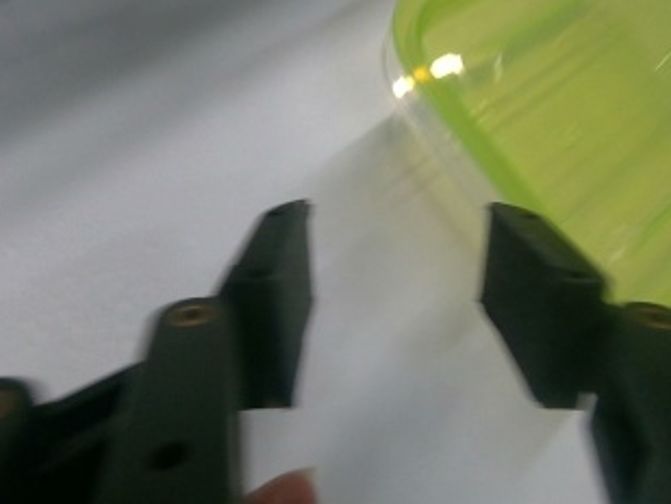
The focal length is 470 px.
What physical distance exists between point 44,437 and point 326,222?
0.097 m

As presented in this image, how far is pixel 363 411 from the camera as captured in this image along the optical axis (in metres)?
0.136

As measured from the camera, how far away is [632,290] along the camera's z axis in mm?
163

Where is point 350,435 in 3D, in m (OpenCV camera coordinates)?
(0.005, 0.052, 0.134)

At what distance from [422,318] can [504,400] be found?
3.7 cm

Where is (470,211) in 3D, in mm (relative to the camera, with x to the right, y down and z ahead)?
(46, -14, 159)

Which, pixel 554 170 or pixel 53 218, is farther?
pixel 554 170

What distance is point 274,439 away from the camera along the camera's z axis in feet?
0.426

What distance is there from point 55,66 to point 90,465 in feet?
0.406

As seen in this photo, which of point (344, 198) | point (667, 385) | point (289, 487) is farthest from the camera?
point (344, 198)

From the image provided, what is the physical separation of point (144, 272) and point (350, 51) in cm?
10.0

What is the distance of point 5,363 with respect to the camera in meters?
0.123

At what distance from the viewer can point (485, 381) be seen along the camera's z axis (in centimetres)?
14.5

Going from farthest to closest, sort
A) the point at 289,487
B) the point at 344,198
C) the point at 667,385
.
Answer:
the point at 344,198 → the point at 289,487 → the point at 667,385

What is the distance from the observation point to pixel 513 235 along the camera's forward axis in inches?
3.50

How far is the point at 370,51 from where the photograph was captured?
16.6 cm

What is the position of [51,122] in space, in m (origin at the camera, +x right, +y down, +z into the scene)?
(-0.081, -0.037, 0.140)

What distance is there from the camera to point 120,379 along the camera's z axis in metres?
0.075

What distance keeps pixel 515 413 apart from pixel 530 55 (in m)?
0.135

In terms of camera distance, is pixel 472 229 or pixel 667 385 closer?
pixel 667 385

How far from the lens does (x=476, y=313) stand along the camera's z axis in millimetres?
150

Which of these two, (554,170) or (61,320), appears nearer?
(61,320)

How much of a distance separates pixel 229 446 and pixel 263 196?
0.101 m
